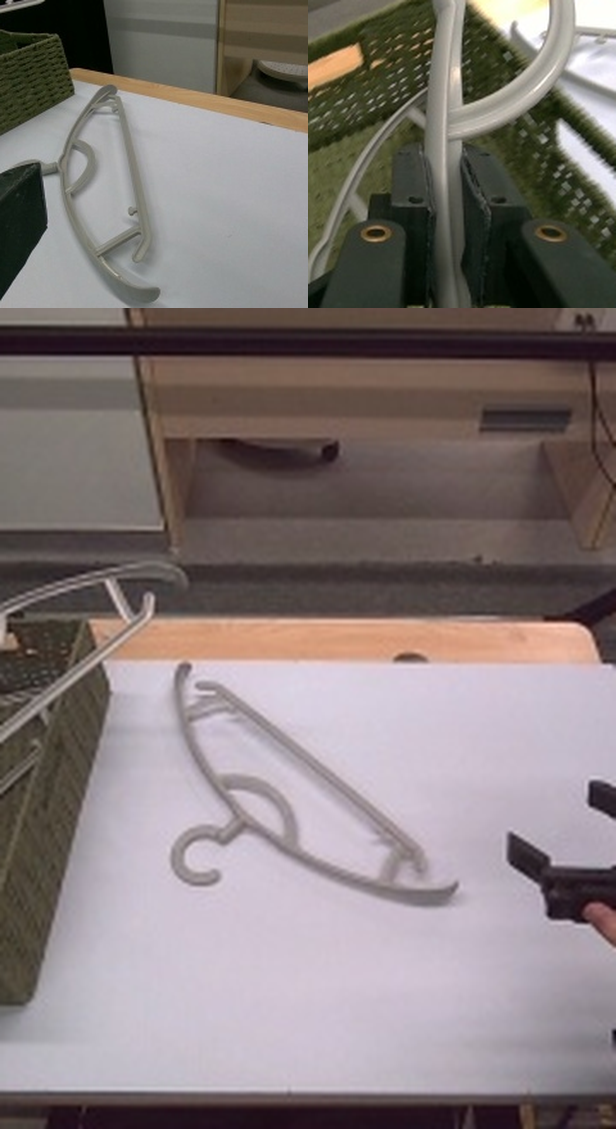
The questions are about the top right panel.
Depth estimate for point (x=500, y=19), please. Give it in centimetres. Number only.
47.7
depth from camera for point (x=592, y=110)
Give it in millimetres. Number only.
376
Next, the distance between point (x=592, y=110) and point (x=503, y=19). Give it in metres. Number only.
0.177
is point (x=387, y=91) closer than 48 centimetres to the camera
yes
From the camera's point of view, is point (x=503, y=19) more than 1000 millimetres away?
no
